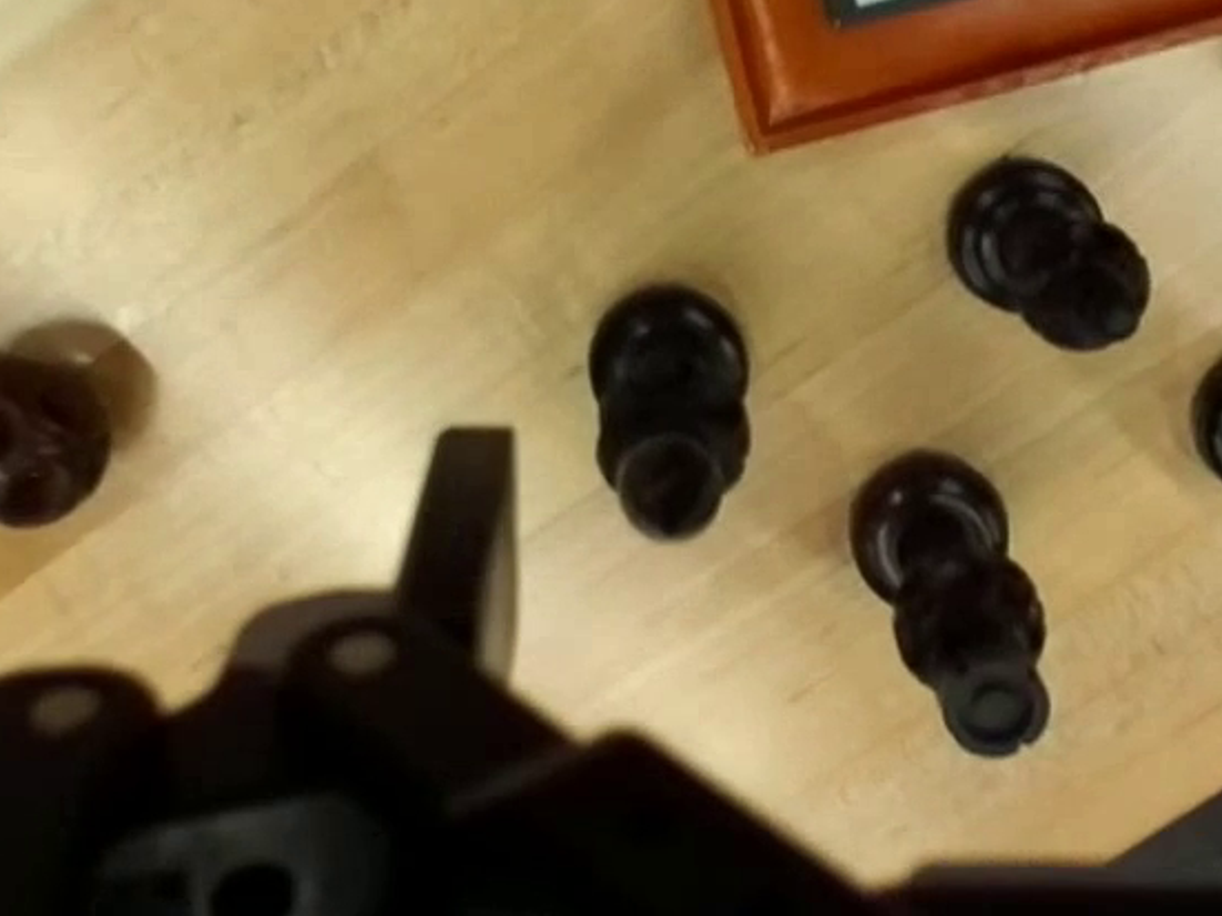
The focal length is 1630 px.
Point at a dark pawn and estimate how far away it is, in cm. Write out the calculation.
Pixel: (668, 364)
Edge pixels: (600, 415), (745, 411)
Size in the image = √((745 − 600)² + (415 − 411)²) = 145 px
Real size ≈ 2.3 cm
Distance = focal length × real size ÷ size in the image = 1630 × 2.3 ÷ 145 = 25.9 cm
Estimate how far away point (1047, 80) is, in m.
0.289
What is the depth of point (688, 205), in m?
0.309
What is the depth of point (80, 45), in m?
0.303
